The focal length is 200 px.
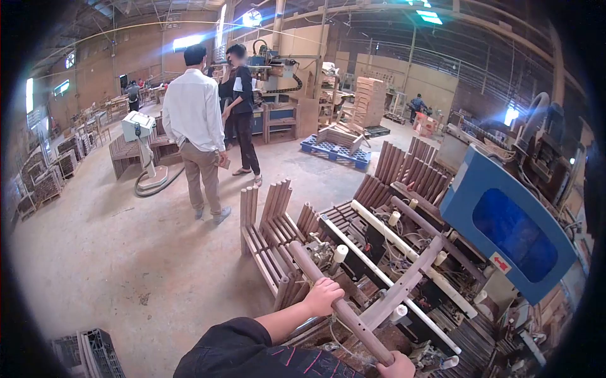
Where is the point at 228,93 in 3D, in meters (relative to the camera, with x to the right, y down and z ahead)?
(-0.932, -1.212, 2.089)

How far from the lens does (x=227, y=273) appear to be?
138.5 centimetres

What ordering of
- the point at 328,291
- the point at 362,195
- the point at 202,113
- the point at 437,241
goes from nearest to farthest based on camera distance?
1. the point at 328,291
2. the point at 437,241
3. the point at 202,113
4. the point at 362,195

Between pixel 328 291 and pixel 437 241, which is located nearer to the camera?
pixel 328 291

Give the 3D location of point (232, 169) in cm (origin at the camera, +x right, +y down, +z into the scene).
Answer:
(-96.5, -28.0, 253.9)

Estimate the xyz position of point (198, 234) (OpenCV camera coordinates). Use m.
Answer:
(-1.008, 0.429, 1.643)

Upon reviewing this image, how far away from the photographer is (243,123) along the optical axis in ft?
6.530

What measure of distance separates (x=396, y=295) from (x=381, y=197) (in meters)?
1.091

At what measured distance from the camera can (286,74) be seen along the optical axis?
316.4 centimetres

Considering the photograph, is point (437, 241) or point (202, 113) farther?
point (202, 113)

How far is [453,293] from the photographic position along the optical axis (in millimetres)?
531

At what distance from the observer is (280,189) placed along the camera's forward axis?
4.488ft

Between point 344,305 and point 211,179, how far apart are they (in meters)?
1.512

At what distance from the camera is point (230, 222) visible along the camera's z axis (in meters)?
1.847

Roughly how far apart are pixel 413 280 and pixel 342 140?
115.20 inches

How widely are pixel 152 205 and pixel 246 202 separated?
167.0 centimetres

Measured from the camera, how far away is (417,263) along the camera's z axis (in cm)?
62.8

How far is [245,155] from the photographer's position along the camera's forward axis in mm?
2325

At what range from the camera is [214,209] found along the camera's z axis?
172.9 centimetres

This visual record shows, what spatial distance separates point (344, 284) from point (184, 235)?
5.270 feet

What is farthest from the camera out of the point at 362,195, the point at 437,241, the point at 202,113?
the point at 362,195

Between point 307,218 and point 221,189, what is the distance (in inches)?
55.30

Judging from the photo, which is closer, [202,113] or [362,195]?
[202,113]
